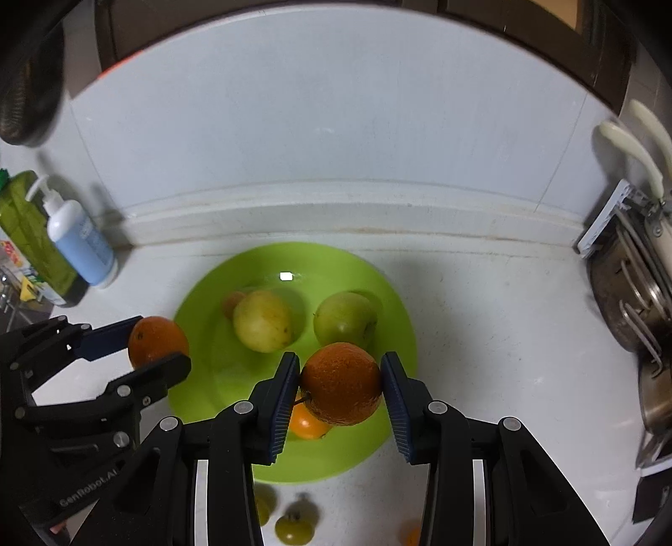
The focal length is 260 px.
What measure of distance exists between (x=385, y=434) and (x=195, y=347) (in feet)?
0.575

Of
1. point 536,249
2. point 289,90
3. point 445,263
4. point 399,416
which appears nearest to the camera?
point 399,416

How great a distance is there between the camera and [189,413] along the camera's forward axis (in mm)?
167

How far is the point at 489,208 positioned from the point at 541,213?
0.100m

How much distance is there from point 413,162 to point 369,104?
0.260ft

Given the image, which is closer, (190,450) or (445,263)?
(190,450)

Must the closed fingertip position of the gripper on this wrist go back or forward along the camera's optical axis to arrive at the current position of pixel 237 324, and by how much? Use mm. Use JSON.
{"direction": "forward", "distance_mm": 59}

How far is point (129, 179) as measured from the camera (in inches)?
8.66

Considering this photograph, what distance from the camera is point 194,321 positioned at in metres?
0.215

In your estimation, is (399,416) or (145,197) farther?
(145,197)

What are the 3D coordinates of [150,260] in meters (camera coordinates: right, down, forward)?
(-0.253, -0.039, 0.280)

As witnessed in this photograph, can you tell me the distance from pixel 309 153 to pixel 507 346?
0.279m

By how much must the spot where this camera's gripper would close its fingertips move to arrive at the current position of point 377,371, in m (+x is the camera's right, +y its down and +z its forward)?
(0.016, 0.001, -0.017)

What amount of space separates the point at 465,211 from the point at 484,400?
21.0 cm

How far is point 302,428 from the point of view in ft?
0.514

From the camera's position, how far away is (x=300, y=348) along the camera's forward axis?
0.709 ft

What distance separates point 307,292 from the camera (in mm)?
244

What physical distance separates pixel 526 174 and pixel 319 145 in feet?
0.815

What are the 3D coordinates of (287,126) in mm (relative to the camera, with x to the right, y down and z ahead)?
(-48, -152, 204)

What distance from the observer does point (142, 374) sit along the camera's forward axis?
0.304 ft

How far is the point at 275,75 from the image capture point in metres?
0.160

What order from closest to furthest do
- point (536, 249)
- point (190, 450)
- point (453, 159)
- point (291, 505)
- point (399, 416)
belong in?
point (190, 450)
point (399, 416)
point (291, 505)
point (453, 159)
point (536, 249)

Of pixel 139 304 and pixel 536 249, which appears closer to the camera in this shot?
pixel 139 304

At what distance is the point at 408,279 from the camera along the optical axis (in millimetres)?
264

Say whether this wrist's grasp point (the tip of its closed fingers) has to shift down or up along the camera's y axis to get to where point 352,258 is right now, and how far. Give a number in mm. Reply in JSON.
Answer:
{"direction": "up", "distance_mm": 66}

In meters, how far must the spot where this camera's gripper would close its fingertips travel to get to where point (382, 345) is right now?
0.087

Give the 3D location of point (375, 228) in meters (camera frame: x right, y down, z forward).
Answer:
(0.042, -0.071, 0.297)
